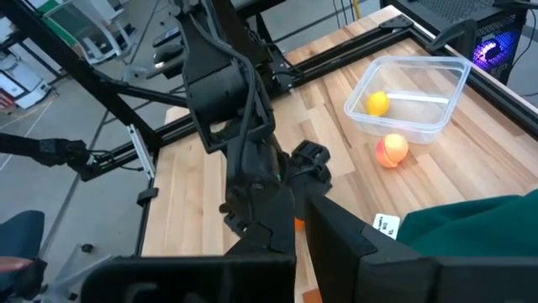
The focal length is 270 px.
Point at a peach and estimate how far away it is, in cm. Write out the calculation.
Position in the image: (391, 146)
Opposite edges: (379, 162), (404, 137)
Apparent size = sqrt((404 - 379)^2 + (162 - 137)^2) = 35 px
Actual size ≈ 5.7 cm
Depth = focal length * actual size / apparent size = 270 * 5.7 / 35 = 44.0 cm
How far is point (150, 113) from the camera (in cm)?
247.3
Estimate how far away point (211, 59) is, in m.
0.288
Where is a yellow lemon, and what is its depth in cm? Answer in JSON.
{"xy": [378, 103], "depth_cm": 51.9}
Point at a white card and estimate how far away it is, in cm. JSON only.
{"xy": [385, 224], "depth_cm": 41.1}
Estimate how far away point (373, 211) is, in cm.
43.4
